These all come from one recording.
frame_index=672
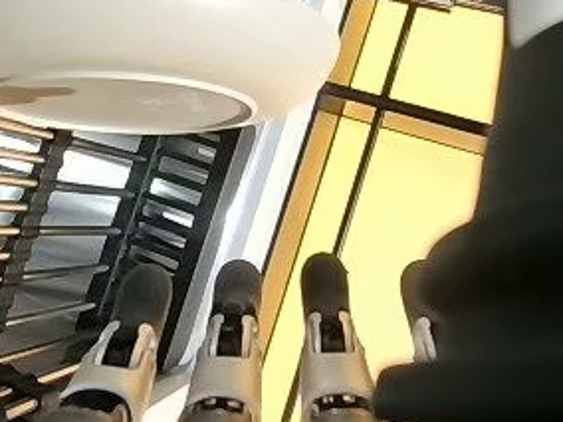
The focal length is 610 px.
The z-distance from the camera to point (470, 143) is 57.1 cm.
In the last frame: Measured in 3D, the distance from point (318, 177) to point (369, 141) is 6.2 cm.
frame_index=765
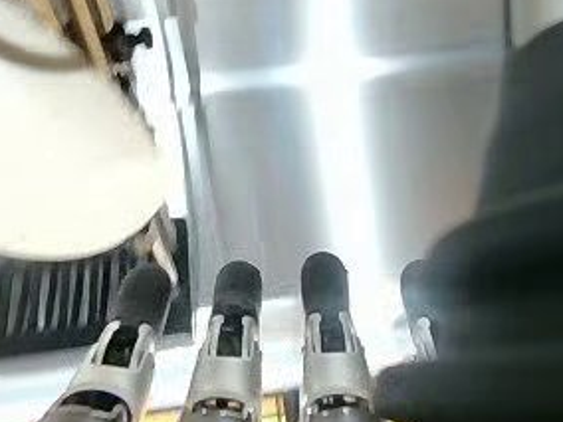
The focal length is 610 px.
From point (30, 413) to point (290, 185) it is 23.8 cm.
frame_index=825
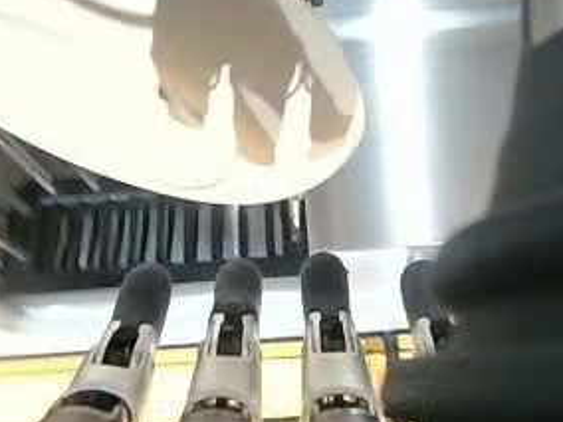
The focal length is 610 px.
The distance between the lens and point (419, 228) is 40.9 cm.
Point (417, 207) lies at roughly 41.3 cm from the camera.
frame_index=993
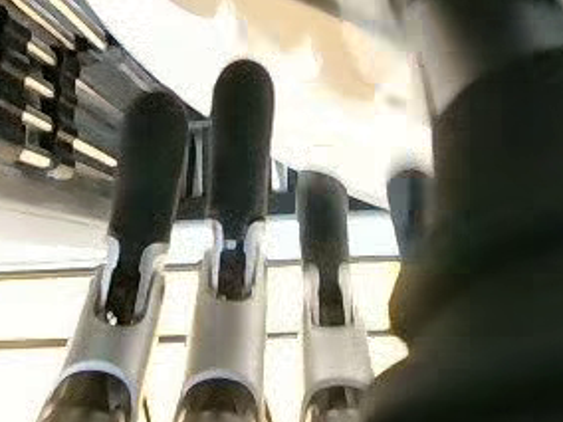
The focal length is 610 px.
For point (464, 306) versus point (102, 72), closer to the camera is point (464, 306).
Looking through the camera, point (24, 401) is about 55.2 cm away.
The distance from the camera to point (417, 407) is 5.5 cm.
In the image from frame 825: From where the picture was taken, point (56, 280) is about 42.0 cm away.
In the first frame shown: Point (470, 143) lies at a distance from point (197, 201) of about 27.1 cm.
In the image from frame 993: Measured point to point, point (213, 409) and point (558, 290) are 5.9 cm apart.
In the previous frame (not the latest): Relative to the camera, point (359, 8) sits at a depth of 45.9 cm.
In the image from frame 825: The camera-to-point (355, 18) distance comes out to 46.3 cm.
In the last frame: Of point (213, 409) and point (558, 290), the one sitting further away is point (213, 409).
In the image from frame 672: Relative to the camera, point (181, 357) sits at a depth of 49.0 cm.
